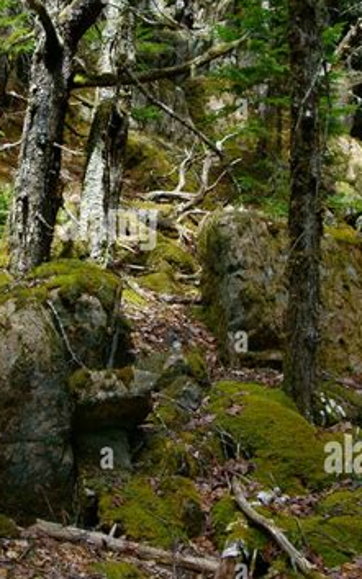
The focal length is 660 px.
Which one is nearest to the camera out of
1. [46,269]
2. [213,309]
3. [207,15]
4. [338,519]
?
[338,519]

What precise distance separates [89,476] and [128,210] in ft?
27.1

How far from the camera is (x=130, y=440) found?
7.01m

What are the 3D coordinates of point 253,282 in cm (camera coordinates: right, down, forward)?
(102, -12, 976)

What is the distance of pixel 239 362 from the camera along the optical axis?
9.35 m

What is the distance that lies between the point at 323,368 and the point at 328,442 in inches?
112

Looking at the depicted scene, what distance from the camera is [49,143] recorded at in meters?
8.18

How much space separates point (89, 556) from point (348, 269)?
737cm

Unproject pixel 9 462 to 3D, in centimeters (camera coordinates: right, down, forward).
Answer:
(-160, 160, 602)

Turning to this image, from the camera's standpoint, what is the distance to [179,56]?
2140cm

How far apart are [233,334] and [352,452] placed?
2589 mm

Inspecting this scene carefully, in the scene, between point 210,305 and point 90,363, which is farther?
point 210,305

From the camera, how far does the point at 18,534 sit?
577 centimetres

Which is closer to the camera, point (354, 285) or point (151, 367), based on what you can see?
point (151, 367)

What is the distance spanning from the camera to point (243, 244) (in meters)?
10.0

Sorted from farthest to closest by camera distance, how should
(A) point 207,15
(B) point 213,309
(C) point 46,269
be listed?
1. (A) point 207,15
2. (B) point 213,309
3. (C) point 46,269

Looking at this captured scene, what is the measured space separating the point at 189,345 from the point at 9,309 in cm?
343

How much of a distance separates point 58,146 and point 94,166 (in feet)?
4.25

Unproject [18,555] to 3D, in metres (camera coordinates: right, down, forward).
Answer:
(-1.37, 2.24, 5.51)

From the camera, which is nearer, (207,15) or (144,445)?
(144,445)

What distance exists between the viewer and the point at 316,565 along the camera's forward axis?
5.73m

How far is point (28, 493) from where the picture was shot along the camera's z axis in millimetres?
6054

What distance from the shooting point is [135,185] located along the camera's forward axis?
668 inches
